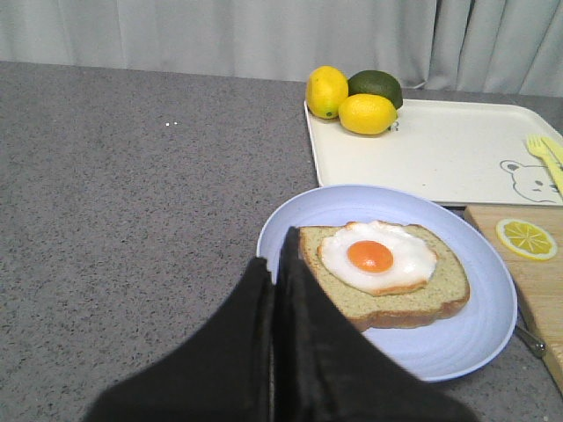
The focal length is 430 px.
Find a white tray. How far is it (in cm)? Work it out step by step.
Location: (452, 153)
Edges: (313, 152), (527, 152)
Size in pixels = 527 - 313 = 214 px
Real size ≈ 30.9 cm
Distance = focal length × real size / size in pixels = 430 × 30.9 / 214 = 62.1 cm
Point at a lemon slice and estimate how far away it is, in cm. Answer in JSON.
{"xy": [524, 237], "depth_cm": 44.4}
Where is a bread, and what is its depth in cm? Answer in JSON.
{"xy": [444, 294], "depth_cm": 37.1}
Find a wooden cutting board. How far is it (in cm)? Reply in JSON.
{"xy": [538, 279], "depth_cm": 40.5}
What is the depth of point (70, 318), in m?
0.35
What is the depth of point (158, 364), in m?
0.07
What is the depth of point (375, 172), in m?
0.55
